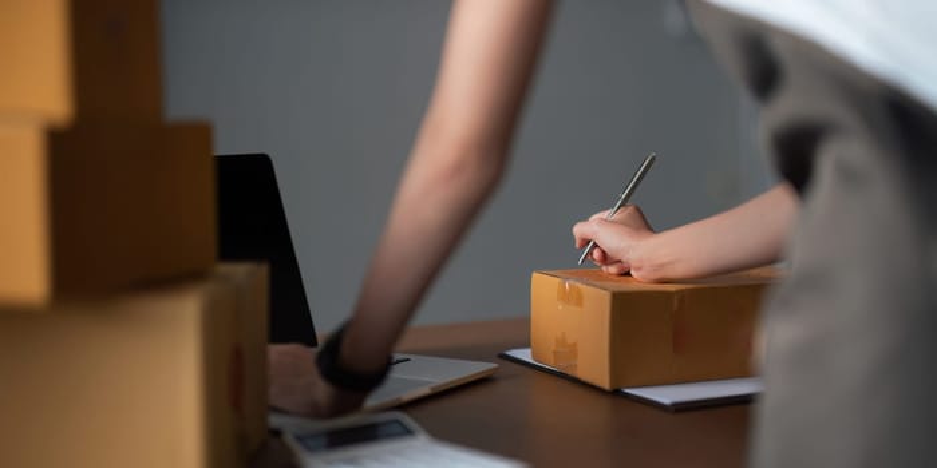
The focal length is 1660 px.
What does the silver pen at [624, 197] measure across?
Answer: About 0.01 m
What length does the silver pen at [624, 197] have?
Answer: About 0.14 m
How long is the laptop from one end to the other?
Answer: About 0.33 m
Camera-wise, the white paper sheet at [673, 391] or the silver pen at [624, 197], which is closer?
Answer: The white paper sheet
